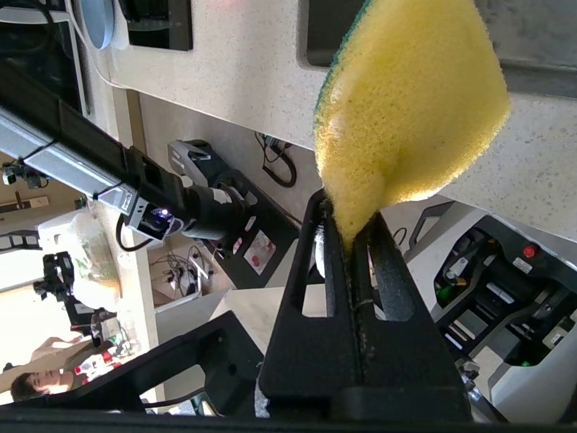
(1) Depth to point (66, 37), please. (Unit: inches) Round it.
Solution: About 47 in.
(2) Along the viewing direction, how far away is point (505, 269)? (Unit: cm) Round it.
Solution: Maybe 96 cm.
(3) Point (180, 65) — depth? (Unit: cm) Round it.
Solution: Roughly 74 cm.
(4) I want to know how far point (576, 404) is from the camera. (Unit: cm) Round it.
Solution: About 88 cm.
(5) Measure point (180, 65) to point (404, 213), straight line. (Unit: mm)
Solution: Just about 933 mm.
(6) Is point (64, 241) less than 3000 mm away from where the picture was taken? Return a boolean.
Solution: true
